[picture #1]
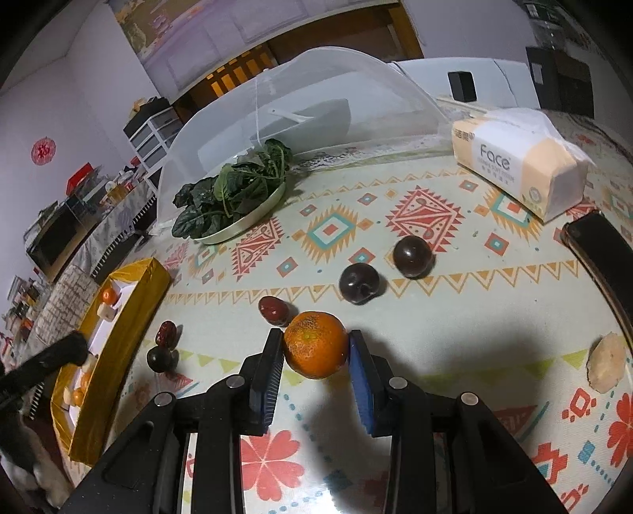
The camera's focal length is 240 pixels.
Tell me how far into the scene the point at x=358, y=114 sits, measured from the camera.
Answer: 28.8 cm.
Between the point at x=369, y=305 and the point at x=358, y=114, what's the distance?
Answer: 27.7 cm.
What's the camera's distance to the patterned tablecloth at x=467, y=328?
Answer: 12.2 cm.
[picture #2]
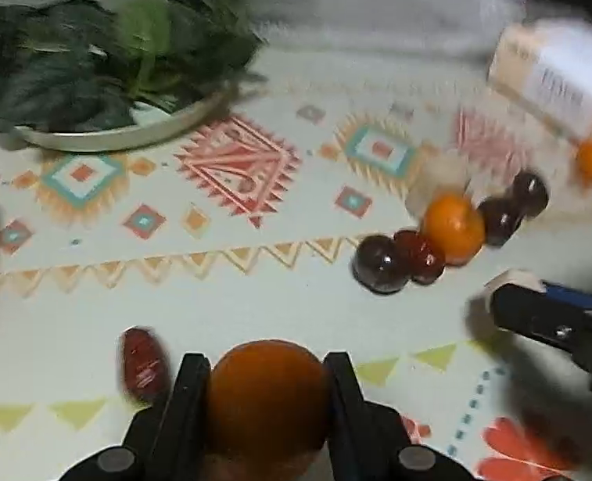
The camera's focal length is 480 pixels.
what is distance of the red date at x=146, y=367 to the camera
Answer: 16.5 cm.
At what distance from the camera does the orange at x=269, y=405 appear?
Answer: 10.4 cm.
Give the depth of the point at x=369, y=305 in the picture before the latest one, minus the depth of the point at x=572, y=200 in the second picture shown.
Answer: -13.5 cm.
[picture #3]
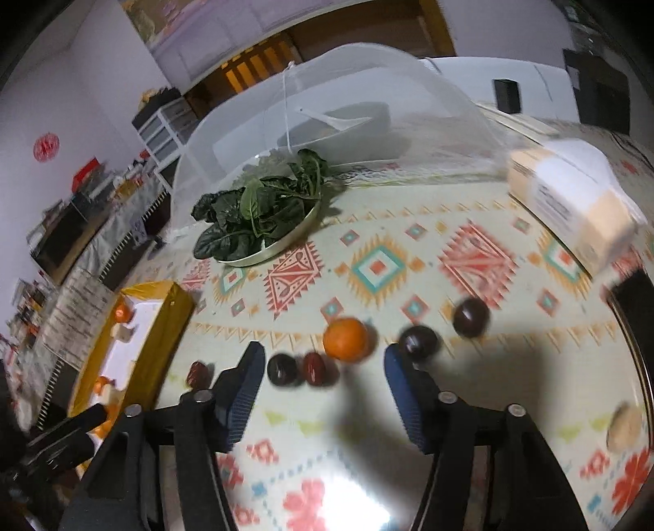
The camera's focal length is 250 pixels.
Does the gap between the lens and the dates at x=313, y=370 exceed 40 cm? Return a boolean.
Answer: False
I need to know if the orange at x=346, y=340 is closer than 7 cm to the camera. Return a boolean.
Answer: False
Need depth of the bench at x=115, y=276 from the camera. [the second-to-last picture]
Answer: 21.2 cm.
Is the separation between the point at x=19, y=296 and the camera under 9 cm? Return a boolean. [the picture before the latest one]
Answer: False
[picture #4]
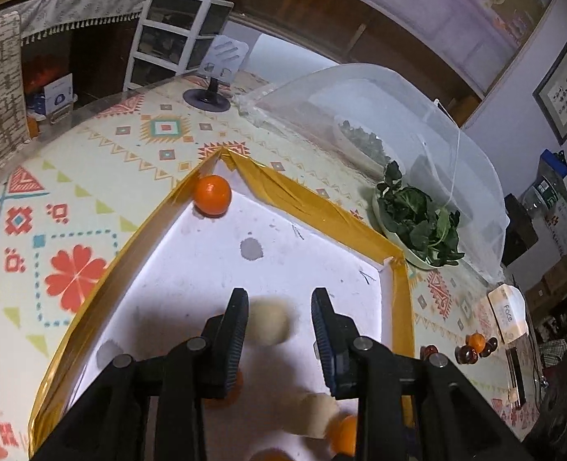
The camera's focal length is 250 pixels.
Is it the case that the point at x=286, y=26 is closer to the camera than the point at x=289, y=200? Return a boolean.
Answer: False
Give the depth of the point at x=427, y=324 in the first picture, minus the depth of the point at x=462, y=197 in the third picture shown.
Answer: -10.2 cm.
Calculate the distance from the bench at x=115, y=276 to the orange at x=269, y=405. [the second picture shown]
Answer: 13.5 cm.
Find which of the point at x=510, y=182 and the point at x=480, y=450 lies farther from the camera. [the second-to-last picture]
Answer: The point at x=510, y=182.
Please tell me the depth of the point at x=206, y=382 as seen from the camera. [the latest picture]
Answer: 6.2 cm.
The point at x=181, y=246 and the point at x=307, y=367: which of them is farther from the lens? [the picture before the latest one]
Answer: The point at x=181, y=246.
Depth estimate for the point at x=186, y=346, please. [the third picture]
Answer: 26.3 cm.
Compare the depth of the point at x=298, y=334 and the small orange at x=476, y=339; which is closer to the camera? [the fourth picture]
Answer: The point at x=298, y=334.
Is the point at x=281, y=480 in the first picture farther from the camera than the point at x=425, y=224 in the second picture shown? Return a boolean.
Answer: False
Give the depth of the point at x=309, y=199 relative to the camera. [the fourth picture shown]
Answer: 25.0 cm.
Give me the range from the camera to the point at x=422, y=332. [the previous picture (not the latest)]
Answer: 14.8 cm.
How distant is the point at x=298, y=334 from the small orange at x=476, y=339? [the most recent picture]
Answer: 31.7 cm.
